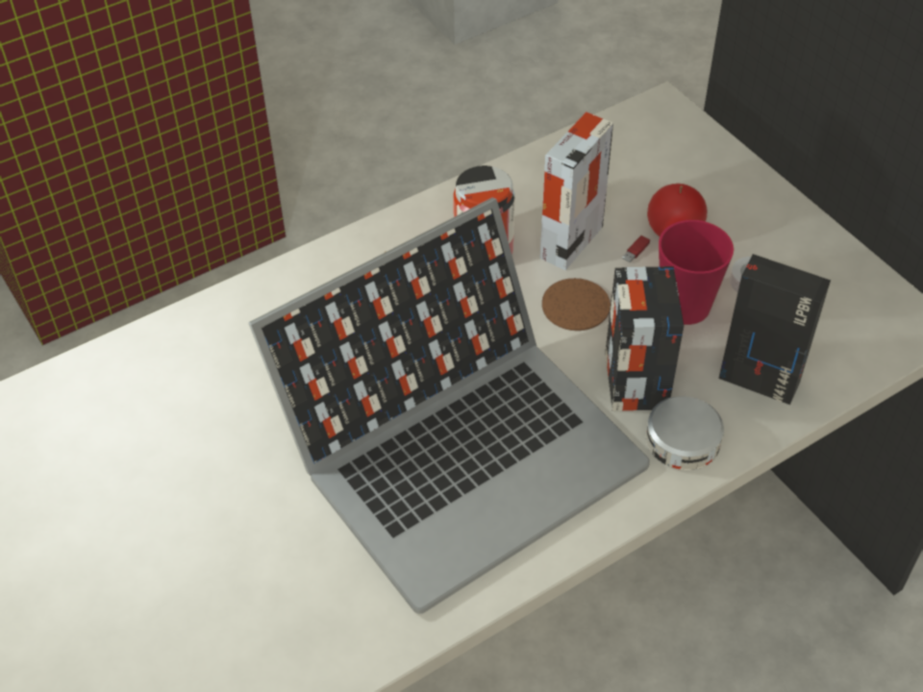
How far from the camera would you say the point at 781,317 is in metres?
1.444

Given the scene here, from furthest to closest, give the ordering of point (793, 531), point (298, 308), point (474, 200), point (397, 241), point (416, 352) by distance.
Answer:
point (793, 531), point (397, 241), point (474, 200), point (416, 352), point (298, 308)

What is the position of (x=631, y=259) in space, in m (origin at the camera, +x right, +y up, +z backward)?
(0.217, 0.111, -1.684)

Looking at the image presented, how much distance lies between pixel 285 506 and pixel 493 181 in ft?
1.559

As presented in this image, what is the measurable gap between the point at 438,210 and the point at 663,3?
1710mm

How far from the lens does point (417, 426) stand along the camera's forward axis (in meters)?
1.507

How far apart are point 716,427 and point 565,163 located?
354mm

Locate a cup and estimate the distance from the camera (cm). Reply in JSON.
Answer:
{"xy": [698, 256], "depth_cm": 161.8}

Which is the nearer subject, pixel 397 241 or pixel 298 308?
pixel 298 308

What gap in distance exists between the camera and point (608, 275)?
1675 millimetres

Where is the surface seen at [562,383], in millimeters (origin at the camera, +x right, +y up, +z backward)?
(119, -44, -1548)

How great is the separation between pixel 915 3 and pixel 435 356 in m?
0.718

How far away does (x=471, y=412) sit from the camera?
151.9 cm

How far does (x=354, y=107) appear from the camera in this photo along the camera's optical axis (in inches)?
117.88

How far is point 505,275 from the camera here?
1.532 metres

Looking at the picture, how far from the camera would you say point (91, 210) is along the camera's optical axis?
2.389 m

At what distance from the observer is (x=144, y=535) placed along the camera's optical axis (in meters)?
1.431

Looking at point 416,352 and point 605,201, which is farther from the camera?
point 605,201
